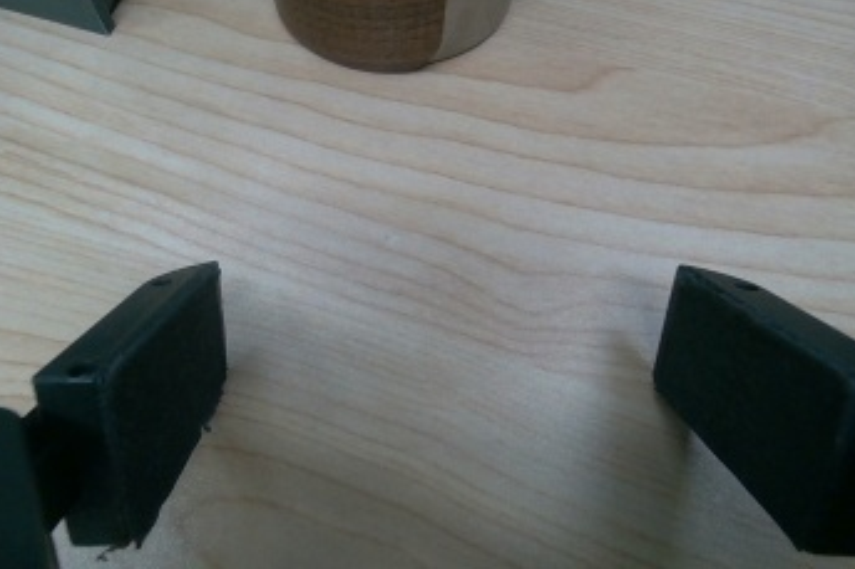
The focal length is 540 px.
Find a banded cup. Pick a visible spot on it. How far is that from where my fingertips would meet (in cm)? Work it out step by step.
Where the fingertips would meet: pixel (429, 302), depth: about 11.2 cm
Banded cup: pixel (396, 16), depth: about 12.2 cm
Ahead = object depth - fingertip depth = 12.2 - 11.2 = 1.0 cm
Right of the fingertips: about -0.7 cm
Down from the fingertips: about -6.4 cm
Straight-line distance = sqrt(ahead^2 + right^2 + down^2) = sqrt(1.0^2 + (-0.7)^2 + (-6.4)^2) = 6.5 cm
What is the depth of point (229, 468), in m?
0.10
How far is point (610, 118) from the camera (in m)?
0.13
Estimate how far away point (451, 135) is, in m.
0.13
